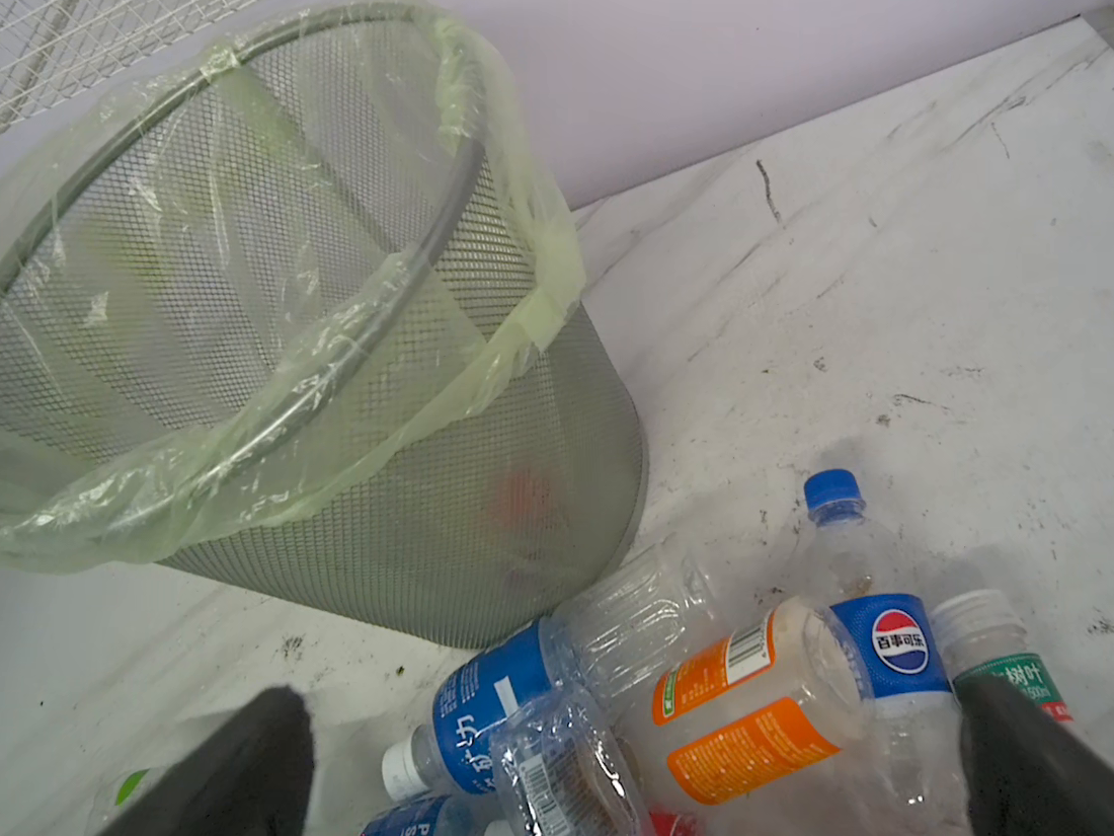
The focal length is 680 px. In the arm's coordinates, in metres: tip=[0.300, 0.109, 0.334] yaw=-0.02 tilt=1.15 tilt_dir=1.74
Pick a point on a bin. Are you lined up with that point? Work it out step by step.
Bin: at (402, 524)
Where the gripper would land if lowered vertically: (858, 822)
Gap right in the picture ≈ -0.147 m
Gap up in the picture ≈ 0.093 m
Picture right, in the arm's axes = (cos(yaw), sin(yaw)) = (cos(-0.02), sin(-0.02)) = (1.000, -0.020)
Picture up, in the arm's axes = (-sin(yaw), cos(yaw)) = (0.020, 1.000)
Move = gap right × picture right + gap up × picture up = -0.147 × (1.000, -0.020) + 0.093 × (0.020, 1.000) = (-0.145, 0.096) m
New position = tip + move = (0.300, 0.109) + (-0.145, 0.096) = (0.155, 0.205) m
Distance to move = √((-0.145)² + 0.096²) = 0.174 m
Lined up (within 0.02 m)? 0.174 ≥ 0.02, so no
